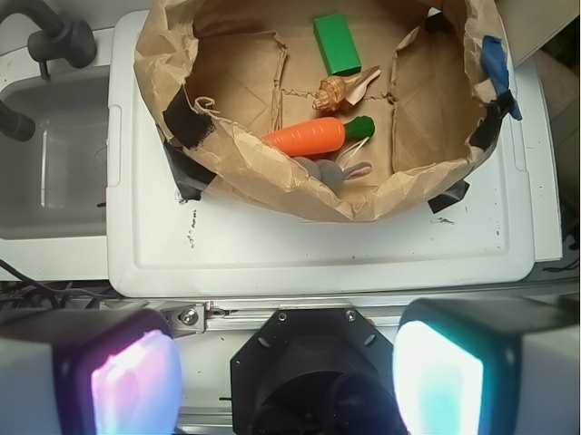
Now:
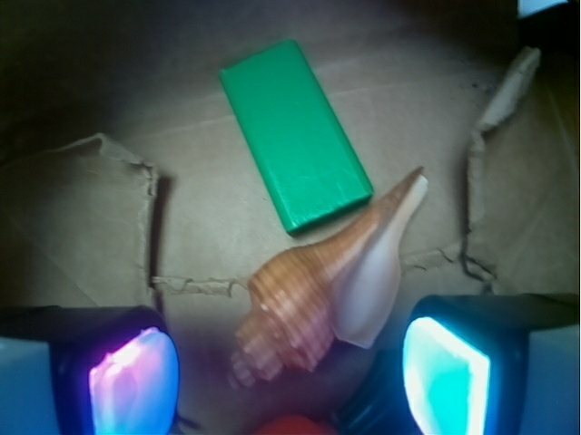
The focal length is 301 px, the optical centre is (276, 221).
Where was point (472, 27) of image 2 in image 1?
[407, 20]
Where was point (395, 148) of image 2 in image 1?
[371, 58]
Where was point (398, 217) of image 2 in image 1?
[368, 78]
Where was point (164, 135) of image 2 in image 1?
[287, 39]
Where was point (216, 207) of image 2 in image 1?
[304, 68]
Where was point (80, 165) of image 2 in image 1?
[252, 43]
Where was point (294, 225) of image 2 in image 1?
[333, 72]
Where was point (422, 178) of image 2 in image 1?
[379, 69]
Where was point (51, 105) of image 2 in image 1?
[243, 17]
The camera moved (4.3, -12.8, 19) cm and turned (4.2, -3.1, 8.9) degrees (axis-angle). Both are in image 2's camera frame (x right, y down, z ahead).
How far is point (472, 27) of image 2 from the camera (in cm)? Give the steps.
Match in image 1: (407, 20)
Lens distortion: too large to triangulate
Estimated depth ≈ 10.1 cm
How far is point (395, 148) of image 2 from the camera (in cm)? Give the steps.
Match in image 1: (371, 58)
Lens distortion: too large to triangulate
Estimated depth ≈ 10.4 cm
